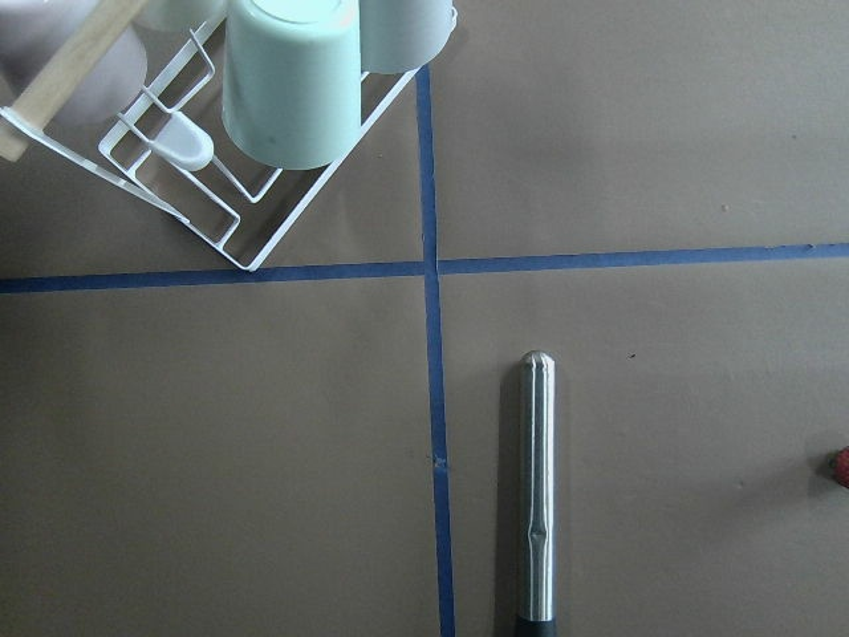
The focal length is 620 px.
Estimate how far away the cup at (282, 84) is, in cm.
30.8
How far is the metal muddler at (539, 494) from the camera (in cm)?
39.5
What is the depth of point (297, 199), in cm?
42.1
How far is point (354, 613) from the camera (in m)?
0.414
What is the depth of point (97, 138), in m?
0.420
